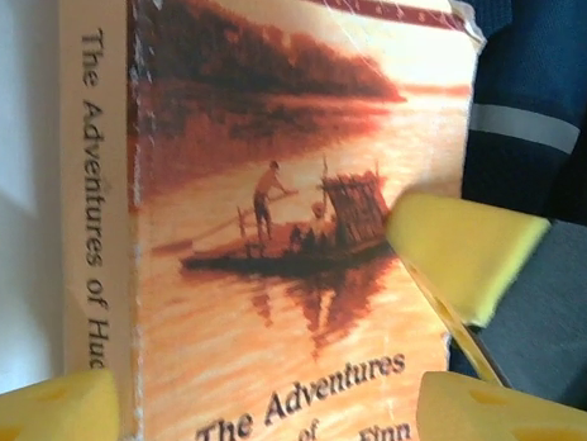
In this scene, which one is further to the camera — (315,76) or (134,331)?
(315,76)

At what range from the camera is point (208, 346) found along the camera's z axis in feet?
0.366

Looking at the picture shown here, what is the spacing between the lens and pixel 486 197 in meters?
0.196

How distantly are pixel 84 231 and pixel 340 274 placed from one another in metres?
0.071

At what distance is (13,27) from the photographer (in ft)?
0.292

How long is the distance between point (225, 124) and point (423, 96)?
63mm

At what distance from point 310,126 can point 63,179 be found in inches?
2.35

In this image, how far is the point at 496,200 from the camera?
196mm

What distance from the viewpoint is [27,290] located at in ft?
0.329

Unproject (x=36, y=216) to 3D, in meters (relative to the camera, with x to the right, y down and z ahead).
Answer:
(-0.053, -0.001, 0.099)

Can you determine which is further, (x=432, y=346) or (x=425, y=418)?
(x=432, y=346)

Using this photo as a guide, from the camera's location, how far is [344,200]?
136 mm

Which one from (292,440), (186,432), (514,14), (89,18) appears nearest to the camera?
(89,18)

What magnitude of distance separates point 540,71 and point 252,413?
0.155 m

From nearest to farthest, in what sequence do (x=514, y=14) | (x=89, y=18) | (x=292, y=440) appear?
(x=89, y=18) → (x=292, y=440) → (x=514, y=14)

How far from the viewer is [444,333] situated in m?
0.163

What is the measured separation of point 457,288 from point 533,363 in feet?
0.091

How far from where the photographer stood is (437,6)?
0.459 feet

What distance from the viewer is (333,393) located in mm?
142

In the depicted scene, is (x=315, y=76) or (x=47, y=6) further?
(x=315, y=76)

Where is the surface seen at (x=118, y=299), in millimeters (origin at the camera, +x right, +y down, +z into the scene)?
(-34, 15, 96)

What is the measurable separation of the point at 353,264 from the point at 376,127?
3.8 centimetres

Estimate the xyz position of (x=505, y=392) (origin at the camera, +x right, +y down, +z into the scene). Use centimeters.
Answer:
(3.4, 2.8, 8.3)
